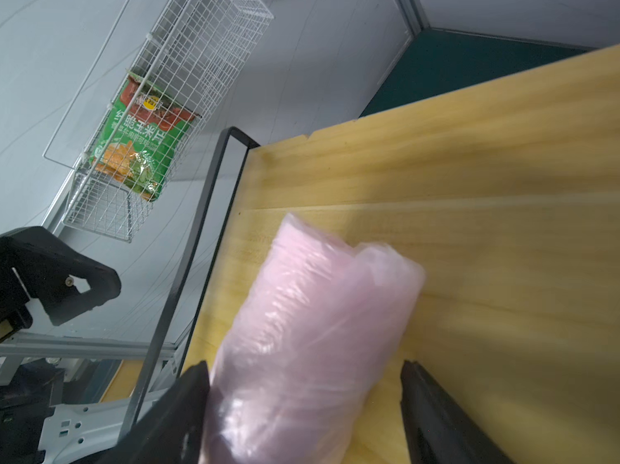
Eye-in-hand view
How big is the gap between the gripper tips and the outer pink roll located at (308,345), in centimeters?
2.4 cm.
